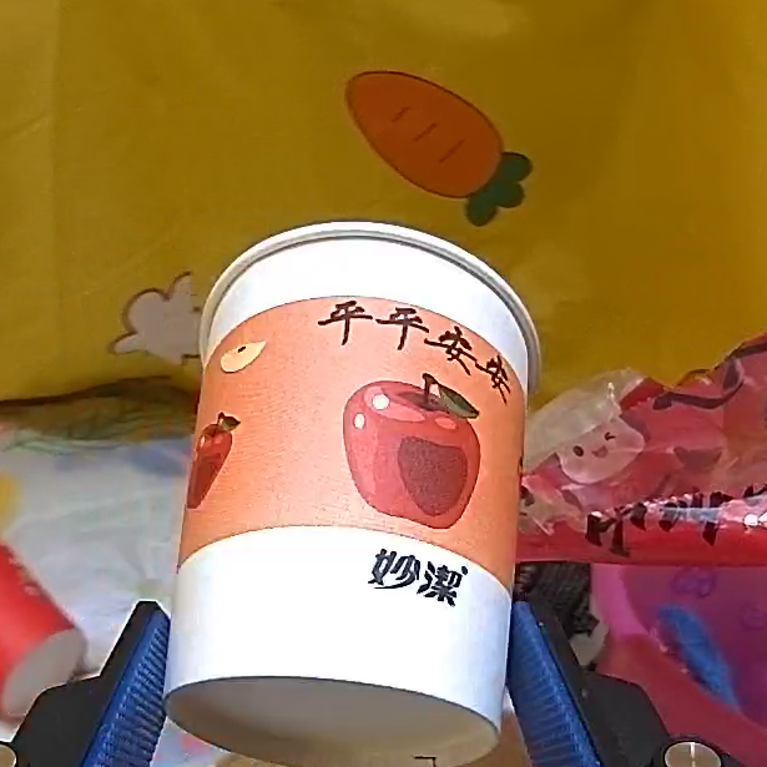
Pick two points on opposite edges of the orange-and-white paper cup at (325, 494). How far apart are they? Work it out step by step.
Actual size: about 5.2 cm
Endpoints: (188, 479), (517, 515)
Size in the image = sqrt((517 - 188)^2 + (515 - 479)^2) = 331 px
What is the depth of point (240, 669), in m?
0.095
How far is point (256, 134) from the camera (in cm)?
46.2
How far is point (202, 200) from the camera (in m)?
0.427
